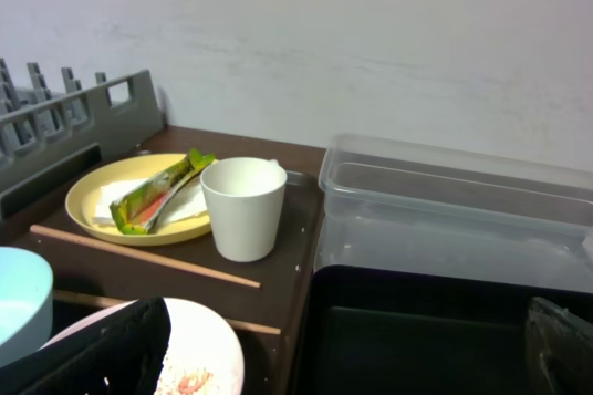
how far forward along the approach axis is the napkin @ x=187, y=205 relative to the finger tips
Answer in inches.
11.7
Test item: indicate whether the cup is located left or right of the gripper.
left
Are my fingertips within 21 inches of the black tray @ x=412, y=335?
Yes
Is the gripper currently to the right of the napkin, so that it must move left?
Yes
